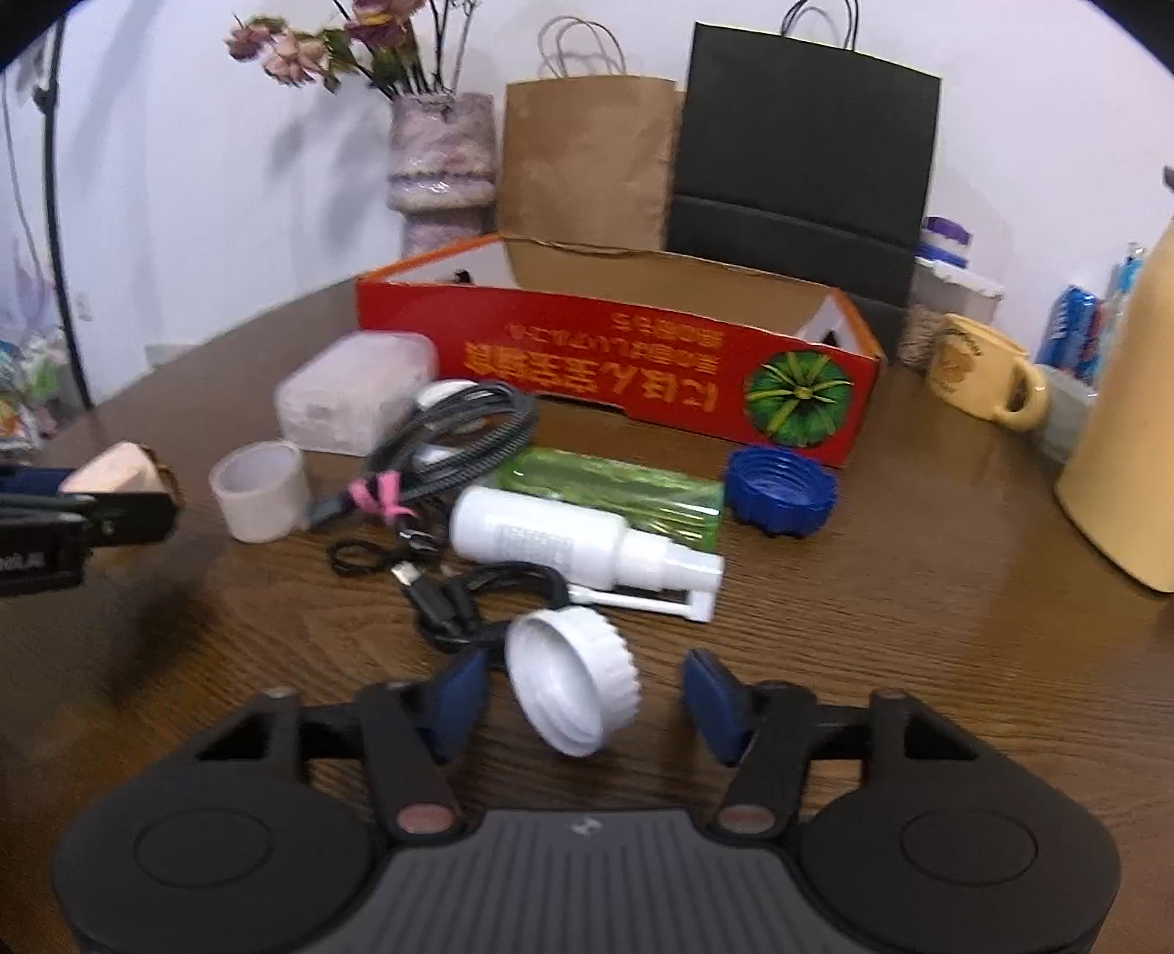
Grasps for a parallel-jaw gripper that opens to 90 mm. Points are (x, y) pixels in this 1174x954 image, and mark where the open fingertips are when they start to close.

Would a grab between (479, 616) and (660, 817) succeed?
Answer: Yes

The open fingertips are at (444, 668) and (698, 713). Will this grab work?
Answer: Yes

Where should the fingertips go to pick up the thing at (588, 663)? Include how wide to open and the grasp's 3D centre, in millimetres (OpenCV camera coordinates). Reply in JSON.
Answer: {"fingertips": [[464, 716], [677, 686]], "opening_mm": 65, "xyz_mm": [-4, 51, 155]}

